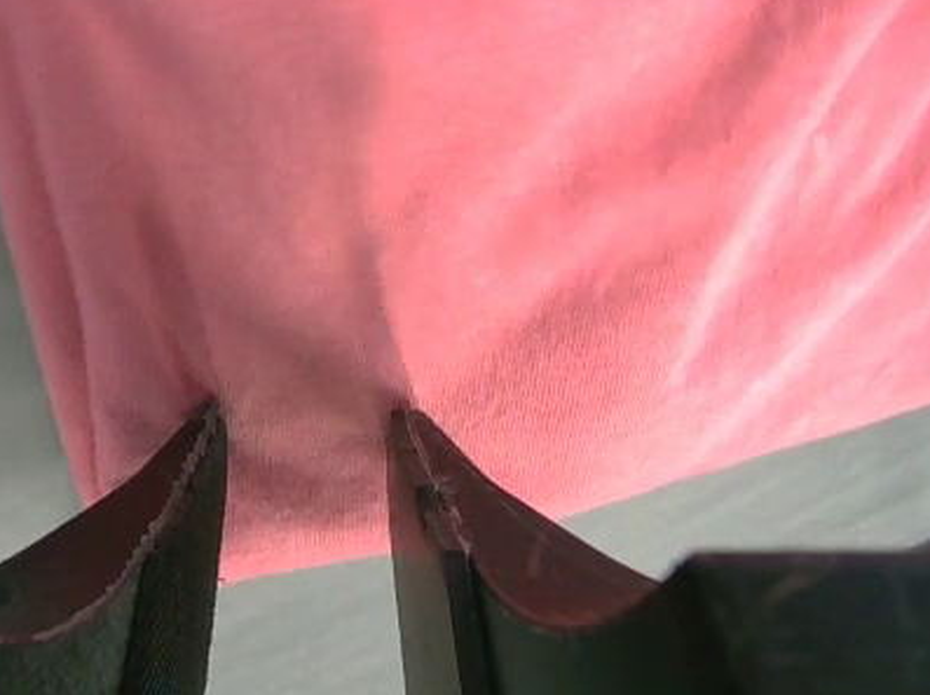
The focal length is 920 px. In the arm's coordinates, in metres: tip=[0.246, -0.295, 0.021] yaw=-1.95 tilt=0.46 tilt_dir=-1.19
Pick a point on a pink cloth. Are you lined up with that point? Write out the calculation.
Pink cloth: pixel (598, 106)
Where the gripper would land: (302, 406)
Error right in the picture ≈ 0.049 m
Error up in the picture ≈ 0.047 m
Picture right, in the arm's axes = (cos(yaw), sin(yaw)) = (cos(-1.95), sin(-1.95)) = (-0.370, -0.929)
Picture up, in the arm's axes = (-sin(yaw), cos(yaw)) = (0.929, -0.370)
Move = error right * picture right + error up * picture up = 0.049 * (-0.370, -0.929) + 0.047 * (0.929, -0.370) = (0.026, -0.063) m
Target = tip + move = (0.246, -0.295) + (0.026, -0.063) = (0.272, -0.358) m
Length of the move = sqrt(0.026^2 + (-0.063)^2) = 0.068 m
Lined up (within 0.02 m)? 0.068 >= 0.02, so no
